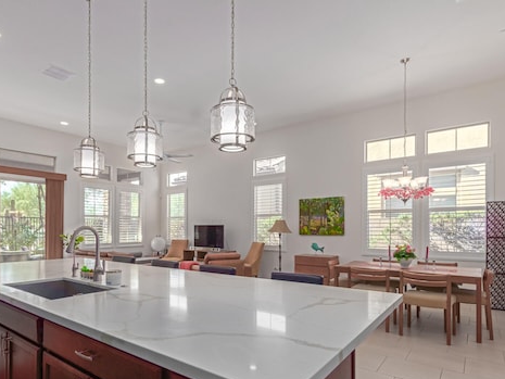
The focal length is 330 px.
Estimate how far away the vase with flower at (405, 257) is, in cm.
413.7
